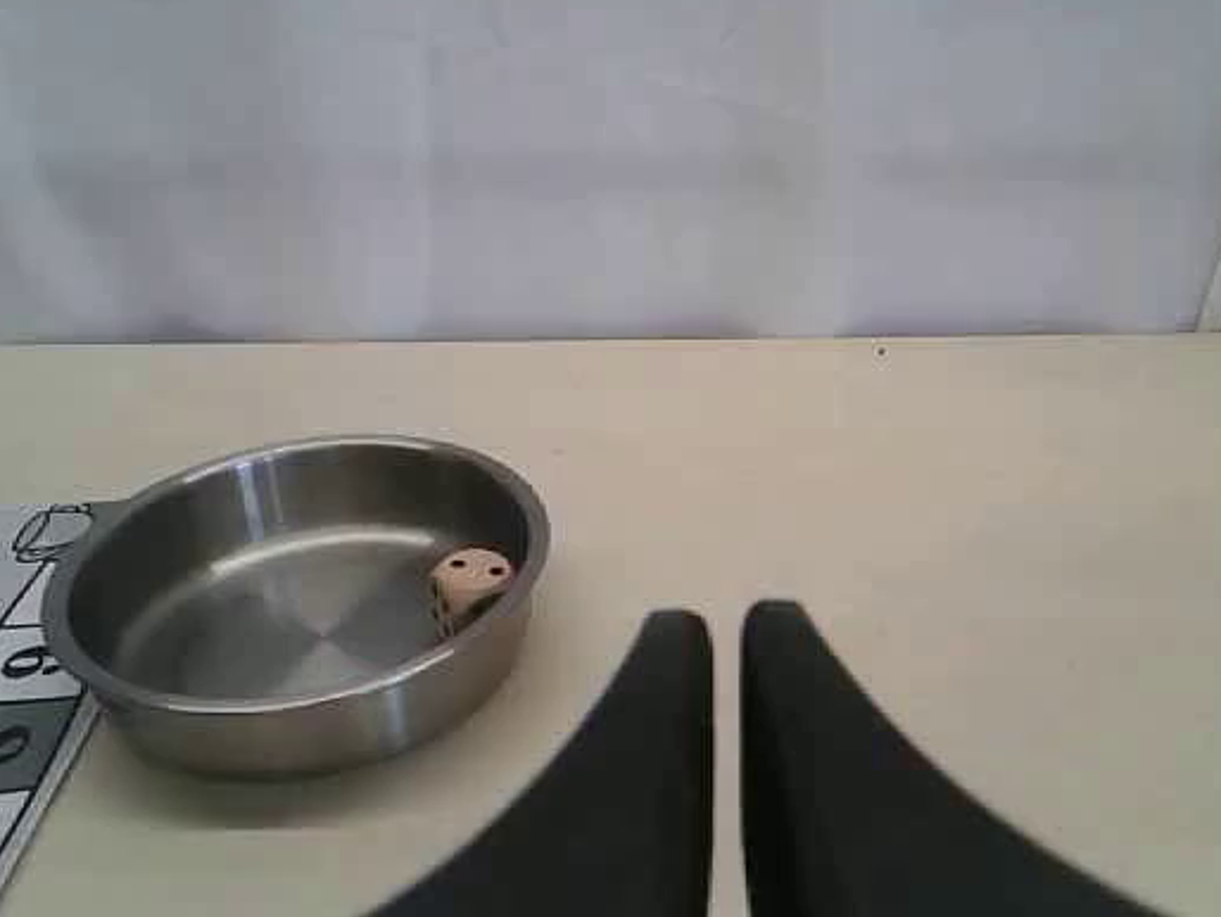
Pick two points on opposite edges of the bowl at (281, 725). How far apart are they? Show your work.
Real size: about 16.5 cm
Opposite edges: (44, 631), (533, 586)
Size in the image = sqrt((533 - 44)^2 + (631 - 586)^2) = 491 px
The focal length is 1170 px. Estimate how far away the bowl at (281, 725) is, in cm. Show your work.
Depth = focal length * real size / size in the image = 1170 * 16.5 / 491 = 39.3 cm
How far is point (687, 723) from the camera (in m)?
0.091
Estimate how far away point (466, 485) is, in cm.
50.2
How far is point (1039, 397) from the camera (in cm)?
65.5
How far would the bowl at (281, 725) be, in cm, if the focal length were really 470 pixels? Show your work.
Depth = focal length * real size / size in the image = 470 * 16.5 / 491 = 15.8 cm
